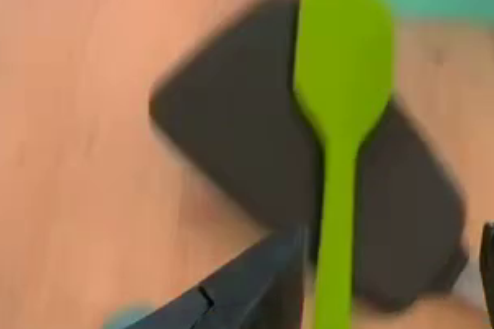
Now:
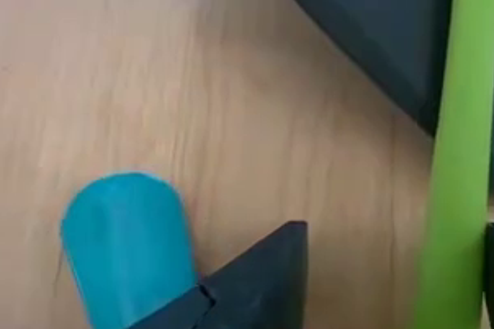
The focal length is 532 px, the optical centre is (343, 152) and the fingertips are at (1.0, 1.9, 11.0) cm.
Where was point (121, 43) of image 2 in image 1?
[132, 231]
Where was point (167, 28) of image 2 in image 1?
[159, 220]
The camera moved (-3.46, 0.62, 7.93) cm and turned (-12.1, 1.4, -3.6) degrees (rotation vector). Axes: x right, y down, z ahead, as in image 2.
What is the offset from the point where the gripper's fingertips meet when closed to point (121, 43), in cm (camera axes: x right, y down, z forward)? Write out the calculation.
In image 1: (132, 231)
Lens distortion: small
With the camera's turn undone = (132, 231) rotated by (12.1, -1.4, 3.6) degrees = (117, 104)
Shift in y = 104 - 43 = 61 px
Pixels from centre = 104 - 152 = -48 px
Depth = (focal length × move down - pixels from centre × move ahead) / shift = (532 × 0.62 - (-48) × 7.93) / 61 = (329.84 - (-380.64)) / 61 = 710.48 / 61 = 11.6 cm
Right of the camera = (x - centre x) × depth / focal length = (121 - 343) × 11.6 / 532 = -4.8 cm
Down from the camera = (y - centre y) × depth / focal length = (43 - 152) × 11.6 / 532 = -2.4 cm
Offset = (right, down, depth) - fingertips = (-4.8, -2.4, 11.6) - (1.0, 1.9, 11.0) = (-5.8, -4.3, 0.6) cm
Would the fingertips close on that exact spot? no
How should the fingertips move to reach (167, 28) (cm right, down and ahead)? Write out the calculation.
In image 1: (159, 220)
Lens distortion: small
With the camera's turn undone = (159, 220) rotated by (12.1, -1.4, 3.6) degrees = (144, 95)
Shift in y = 95 - 28 = 67 px
Pixels from centre = 95 - 152 = -57 px
Depth = (focal length × move down - pixels from centre × move ahead) / shift = (532 × 0.62 - (-57) × 7.93) / 67 = (329.84 - (-452.01)) / 67 = 781.85 / 67 = 11.7 cm
Right of the camera = (x - centre x) × depth / focal length = (167 - 343) × 11.7 / 532 = -3.9 cm
Down from the camera = (y - centre y) × depth / focal length = (28 - 152) × 11.7 / 532 = -2.7 cm
Offset = (right, down, depth) - fingertips = (-3.9, -2.7, 11.7) - (1.0, 1.9, 11.0) = (-4.9, -4.6, 0.7) cm
Would the fingertips close on that exact spot? no
